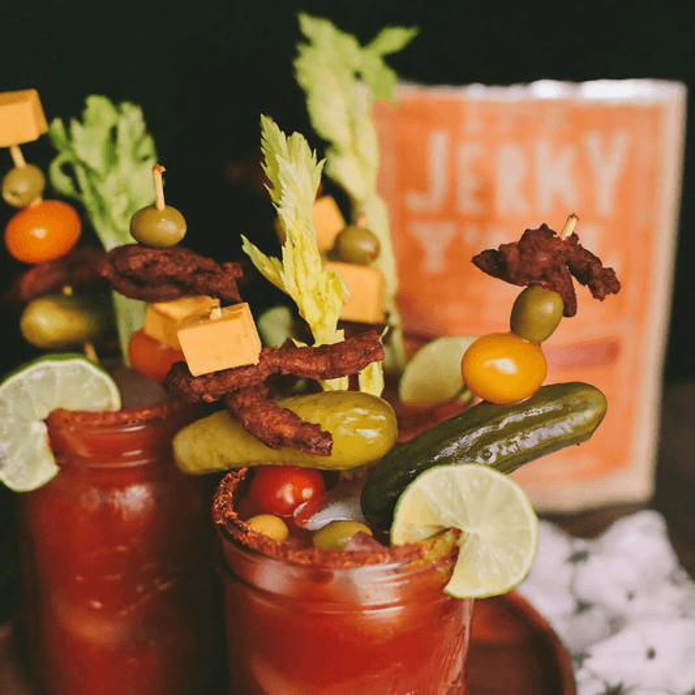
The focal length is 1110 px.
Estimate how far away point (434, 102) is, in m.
0.507
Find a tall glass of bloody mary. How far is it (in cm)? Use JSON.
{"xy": [335, 616], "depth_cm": 32.9}
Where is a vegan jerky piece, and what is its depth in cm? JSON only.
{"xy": [279, 363], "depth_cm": 34.1}
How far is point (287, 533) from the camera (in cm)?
34.8
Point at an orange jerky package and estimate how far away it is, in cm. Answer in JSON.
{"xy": [531, 185], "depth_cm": 51.8}
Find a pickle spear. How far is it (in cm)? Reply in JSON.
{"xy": [487, 440], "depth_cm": 34.6}
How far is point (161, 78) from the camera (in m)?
0.528
